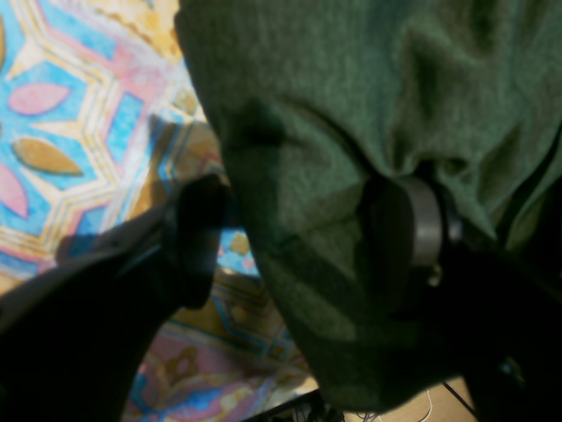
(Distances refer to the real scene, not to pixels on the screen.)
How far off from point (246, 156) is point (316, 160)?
0.81 inches

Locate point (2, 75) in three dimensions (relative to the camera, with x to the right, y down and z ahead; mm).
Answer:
(-80, -39, 98)

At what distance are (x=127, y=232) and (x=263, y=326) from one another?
3.18 inches

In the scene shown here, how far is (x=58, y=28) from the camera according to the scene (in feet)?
0.316

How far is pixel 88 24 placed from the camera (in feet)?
0.318

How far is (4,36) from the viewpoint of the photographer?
9.5cm

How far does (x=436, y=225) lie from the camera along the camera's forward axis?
73 mm

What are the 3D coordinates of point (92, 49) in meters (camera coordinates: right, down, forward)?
(-0.055, -0.048, 0.099)

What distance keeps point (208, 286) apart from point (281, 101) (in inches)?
2.34

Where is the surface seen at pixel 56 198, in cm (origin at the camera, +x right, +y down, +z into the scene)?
(-7.3, -0.4, 11.1)

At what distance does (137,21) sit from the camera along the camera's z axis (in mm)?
99

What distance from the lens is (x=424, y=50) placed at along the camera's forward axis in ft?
0.328

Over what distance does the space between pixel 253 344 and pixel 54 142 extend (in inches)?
4.16

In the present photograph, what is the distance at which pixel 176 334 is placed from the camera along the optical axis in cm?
13.4

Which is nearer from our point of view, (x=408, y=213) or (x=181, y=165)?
(x=408, y=213)

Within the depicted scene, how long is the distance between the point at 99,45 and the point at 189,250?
6.8 cm

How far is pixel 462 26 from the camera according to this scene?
102 mm

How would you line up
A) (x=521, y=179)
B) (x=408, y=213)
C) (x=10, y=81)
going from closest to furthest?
(x=408, y=213), (x=10, y=81), (x=521, y=179)

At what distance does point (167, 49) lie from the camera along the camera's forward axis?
102mm

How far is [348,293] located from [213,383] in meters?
0.087

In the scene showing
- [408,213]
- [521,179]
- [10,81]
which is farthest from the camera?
[521,179]

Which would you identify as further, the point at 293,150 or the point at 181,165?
the point at 181,165

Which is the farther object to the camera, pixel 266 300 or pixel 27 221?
pixel 266 300
